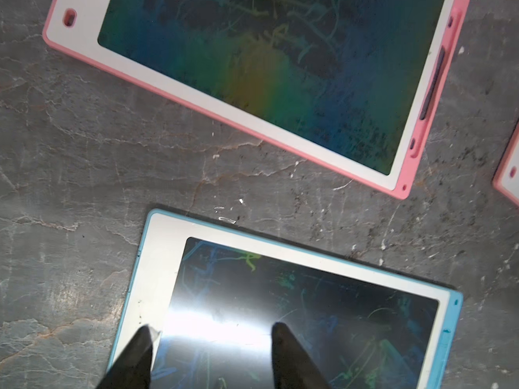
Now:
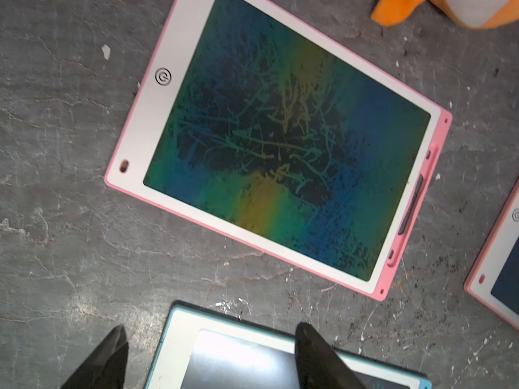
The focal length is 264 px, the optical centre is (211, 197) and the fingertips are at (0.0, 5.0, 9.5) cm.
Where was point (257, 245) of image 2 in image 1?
[253, 129]
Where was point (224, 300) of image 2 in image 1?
[215, 202]
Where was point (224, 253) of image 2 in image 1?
[212, 142]
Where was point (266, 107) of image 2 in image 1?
out of view
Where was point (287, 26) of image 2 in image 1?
out of view
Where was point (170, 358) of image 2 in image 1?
[151, 277]
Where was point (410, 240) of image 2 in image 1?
[433, 127]
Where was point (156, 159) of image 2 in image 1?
[114, 10]
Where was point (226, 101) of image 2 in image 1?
out of view
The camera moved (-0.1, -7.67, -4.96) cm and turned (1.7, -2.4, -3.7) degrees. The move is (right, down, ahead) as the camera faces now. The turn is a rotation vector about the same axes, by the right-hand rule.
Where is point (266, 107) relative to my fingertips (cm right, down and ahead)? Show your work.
Same point in image 1: out of view, so can't triangulate
Estimated depth ≈ 23.1 cm
Right of the camera ≈ 4.8 cm
Down from the camera ≈ -7.4 cm
From the fingertips = (right, down, depth) - fingertips = (4.8, -7.4, 23.1) - (0.0, 5.0, 9.5) = (4.8, -12.4, 13.6) cm
Is that point where the fingertips would close? no
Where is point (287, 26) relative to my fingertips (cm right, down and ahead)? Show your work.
Same point in image 1: out of view, so can't triangulate
Estimated depth ≈ 23.2 cm
Right of the camera ≈ 6.7 cm
Down from the camera ≈ -14.1 cm
From the fingertips = (right, down, depth) - fingertips = (6.7, -14.1, 23.2) - (0.0, 5.0, 9.5) = (6.7, -19.1, 13.7) cm
Is that point where the fingertips would close? no
